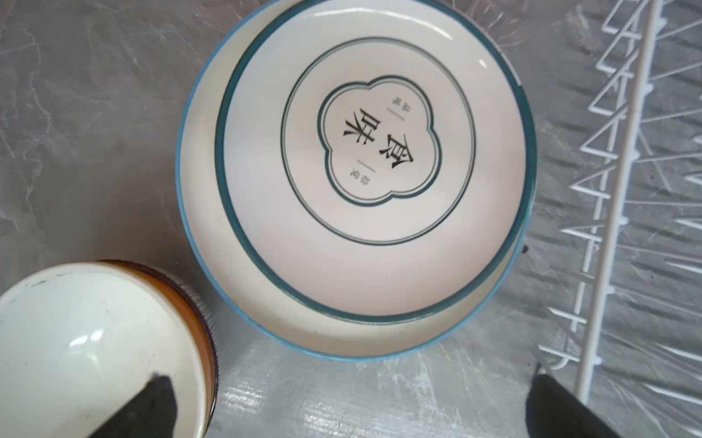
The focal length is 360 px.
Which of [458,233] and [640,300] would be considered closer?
[458,233]

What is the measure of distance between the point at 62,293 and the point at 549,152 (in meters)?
0.307

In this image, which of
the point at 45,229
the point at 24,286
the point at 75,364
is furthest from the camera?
the point at 45,229

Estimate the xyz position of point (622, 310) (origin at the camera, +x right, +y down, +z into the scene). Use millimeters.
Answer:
(191, 59, 258)

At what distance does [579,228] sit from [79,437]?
33.2 centimetres

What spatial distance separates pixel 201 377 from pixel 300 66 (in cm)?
16.0

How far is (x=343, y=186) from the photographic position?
0.212 metres

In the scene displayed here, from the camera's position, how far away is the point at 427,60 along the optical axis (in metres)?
0.216

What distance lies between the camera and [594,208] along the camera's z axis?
0.837ft

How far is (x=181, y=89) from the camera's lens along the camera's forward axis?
244mm

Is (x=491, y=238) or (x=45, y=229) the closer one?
(x=491, y=238)

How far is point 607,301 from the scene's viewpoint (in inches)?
10.15

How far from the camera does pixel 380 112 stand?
21.5 centimetres

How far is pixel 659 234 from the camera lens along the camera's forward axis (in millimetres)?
258

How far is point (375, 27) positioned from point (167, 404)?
201mm

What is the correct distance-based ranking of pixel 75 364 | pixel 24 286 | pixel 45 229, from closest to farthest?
pixel 24 286 < pixel 75 364 < pixel 45 229

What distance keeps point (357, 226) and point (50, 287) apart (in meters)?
0.158

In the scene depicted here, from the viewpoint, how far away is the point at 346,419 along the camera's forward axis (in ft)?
0.836

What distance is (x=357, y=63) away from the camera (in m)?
0.213

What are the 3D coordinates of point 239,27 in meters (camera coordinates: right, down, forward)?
(-0.064, -0.104, 0.201)

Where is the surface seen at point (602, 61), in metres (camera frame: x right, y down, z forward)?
(0.181, -0.107, 0.251)

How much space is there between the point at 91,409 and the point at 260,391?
3.75 inches

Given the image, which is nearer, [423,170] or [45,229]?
[423,170]
